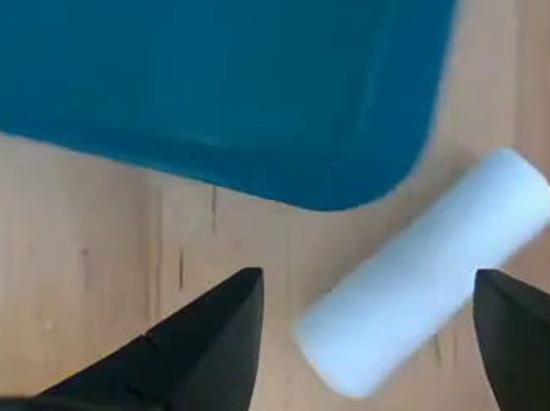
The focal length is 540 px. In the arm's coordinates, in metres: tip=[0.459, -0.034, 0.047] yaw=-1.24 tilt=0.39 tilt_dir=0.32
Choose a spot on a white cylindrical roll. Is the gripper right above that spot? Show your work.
White cylindrical roll: at (392, 302)
Spot straight below the gripper: (367, 269)
Error right in the image ≈ 0.007 m
Error up in the image ≈ -0.009 m
Image right, in the arm's axes = (cos(yaw), sin(yaw)) = (cos(-1.24), sin(-1.24)) = (0.325, -0.946)
Image up, in the arm's axes = (-sin(yaw), cos(yaw)) = (0.946, 0.325)
Move = error right * image right + error up * image up = 0.007 * (0.325, -0.946) + (-0.009) * (0.946, 0.325) = (-0.006, -0.010) m
Goal = tip + move = (0.459, -0.034) + (-0.006, -0.010) = (0.453, -0.044) m
Length of the move = sqrt((-0.006)^2 + (-0.010)^2) = 0.012 m
Lined up (within 0.02 m)? 0.012 < 0.02, so yes
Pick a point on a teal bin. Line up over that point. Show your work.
Teal bin: at (197, 37)
Spot straight below the gripper: (367, 269)
Error right in the image ≈ -0.049 m
Error up in the image ≈ 0.067 m
Image right, in the arm's axes = (cos(yaw), sin(yaw)) = (cos(-1.24), sin(-1.24)) = (0.325, -0.946)
Image up, in the arm's axes = (-sin(yaw), cos(yaw)) = (0.946, 0.325)
Move = error right * image right + error up * image up = -0.049 * (0.325, -0.946) + 0.067 * (0.946, 0.325) = (0.047, 0.068) m
Goal = tip + move = (0.459, -0.034) + (0.047, 0.068) = (0.506, 0.034) m
Length of the move = sqrt(0.047^2 + 0.068^2) = 0.083 m
Lined up before moving (within 0.02 m)? 0.083 >= 0.02, so no
